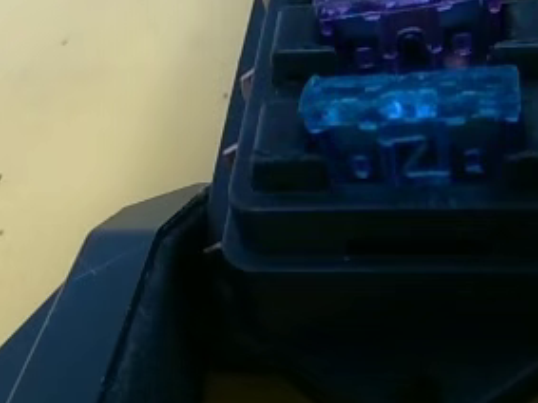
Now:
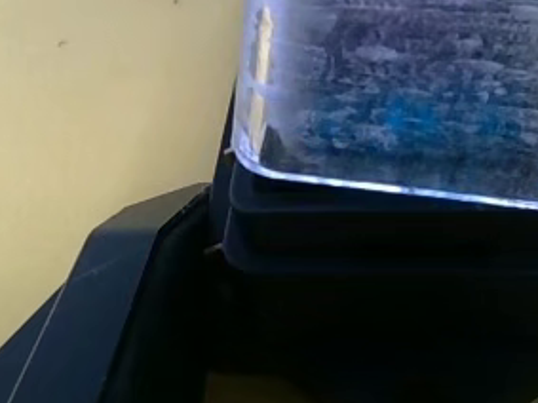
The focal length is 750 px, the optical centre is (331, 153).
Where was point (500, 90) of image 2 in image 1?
moved
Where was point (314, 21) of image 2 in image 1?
moved
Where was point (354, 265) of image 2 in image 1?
moved
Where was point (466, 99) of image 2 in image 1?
moved
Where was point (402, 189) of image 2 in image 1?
moved
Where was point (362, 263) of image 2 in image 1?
moved
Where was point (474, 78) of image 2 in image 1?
moved
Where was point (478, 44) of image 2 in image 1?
moved
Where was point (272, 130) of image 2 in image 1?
moved
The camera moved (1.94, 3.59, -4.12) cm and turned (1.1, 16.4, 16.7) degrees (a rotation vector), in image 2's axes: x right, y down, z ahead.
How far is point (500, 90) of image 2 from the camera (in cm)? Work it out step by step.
In image 1: it moved, so can't triangulate
Depth: about 6.0 cm
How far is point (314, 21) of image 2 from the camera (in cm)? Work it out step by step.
In image 1: it moved, so can't triangulate
Depth: about 5.8 cm
